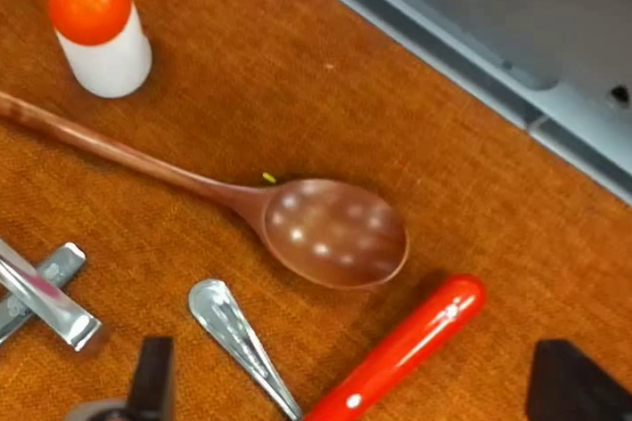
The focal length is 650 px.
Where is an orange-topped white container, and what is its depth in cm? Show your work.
Location: (94, 15)
Edge pixels: (61, 44), (137, 13)
Span in the image = √((137 - 61)² + (44 - 13)²) = 82 px
Actual span ≈ 2.9 cm
Depth = focal length · actual span / span in the image = 650 · 2.9 / 82 = 23.0 cm
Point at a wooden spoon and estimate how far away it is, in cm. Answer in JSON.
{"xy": [327, 227], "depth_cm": 25.2}
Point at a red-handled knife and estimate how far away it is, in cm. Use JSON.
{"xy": [446, 311], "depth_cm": 24.1}
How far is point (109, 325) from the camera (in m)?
0.261
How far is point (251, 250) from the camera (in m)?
0.264
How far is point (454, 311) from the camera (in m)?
0.241
